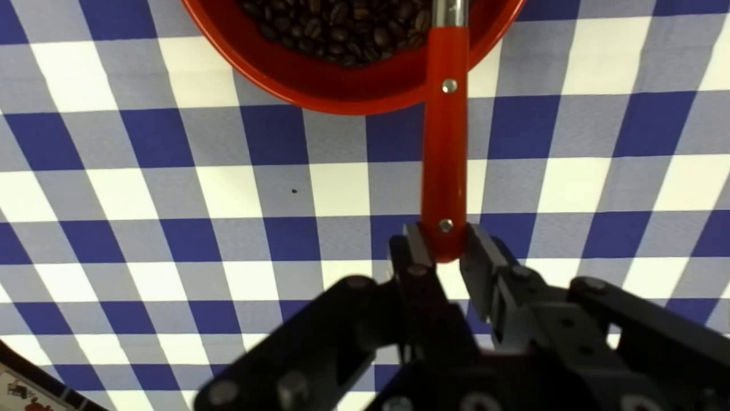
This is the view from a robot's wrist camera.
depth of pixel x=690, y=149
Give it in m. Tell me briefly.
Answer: The z-distance from the camera to pixel x=690, y=149 is 0.271 meters.
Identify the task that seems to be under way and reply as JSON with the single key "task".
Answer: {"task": "using a handled utensil to scoop or stir coffee beans in a bowl"}
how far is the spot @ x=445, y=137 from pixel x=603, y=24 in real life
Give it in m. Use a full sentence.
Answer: Measured in 3D, the distance from pixel x=603, y=24 to the spot @ x=445, y=137 is 0.155 meters.
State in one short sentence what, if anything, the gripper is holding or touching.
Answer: The gripper is holding a red handle with silver rivets.
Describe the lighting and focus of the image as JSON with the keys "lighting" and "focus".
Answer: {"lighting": "bright", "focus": "tablecloth fairly sharp, nearby gripper parts blurry"}
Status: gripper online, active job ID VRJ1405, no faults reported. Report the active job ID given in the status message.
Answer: VRJ1405
